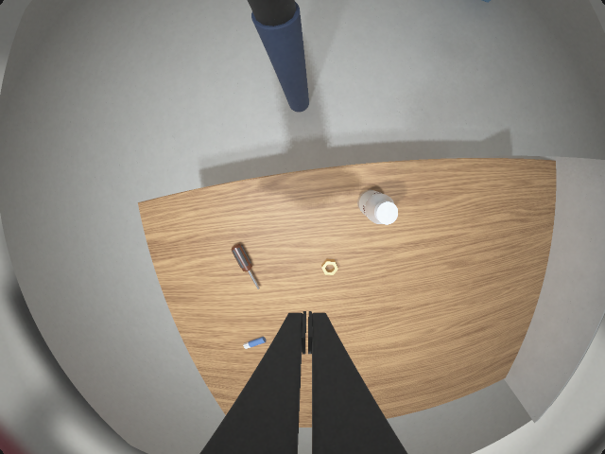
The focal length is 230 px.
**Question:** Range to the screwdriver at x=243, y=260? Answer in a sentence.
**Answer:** The range from the camera to the screwdriver at x=243, y=260 is 0.406 metres.

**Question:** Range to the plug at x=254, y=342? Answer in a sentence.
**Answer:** The range from the camera to the plug at x=254, y=342 is 0.463 metres.

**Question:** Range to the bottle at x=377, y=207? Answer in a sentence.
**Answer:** The range from the camera to the bottle at x=377, y=207 is 0.292 metres.

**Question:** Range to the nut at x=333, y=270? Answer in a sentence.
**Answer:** The range from the camera to the nut at x=333, y=270 is 0.414 metres.

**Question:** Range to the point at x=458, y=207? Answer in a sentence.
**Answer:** The range from the camera to the point at x=458, y=207 is 0.381 metres.

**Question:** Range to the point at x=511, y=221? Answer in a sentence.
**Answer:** The range from the camera to the point at x=511, y=221 is 0.378 metres.

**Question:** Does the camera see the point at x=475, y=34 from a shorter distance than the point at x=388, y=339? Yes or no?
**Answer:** No

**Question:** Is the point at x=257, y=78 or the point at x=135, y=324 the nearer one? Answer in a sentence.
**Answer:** Comparing the point at x=257, y=78 and the point at x=135, y=324, the smaller distance from the camera belongs to the point at x=257, y=78.

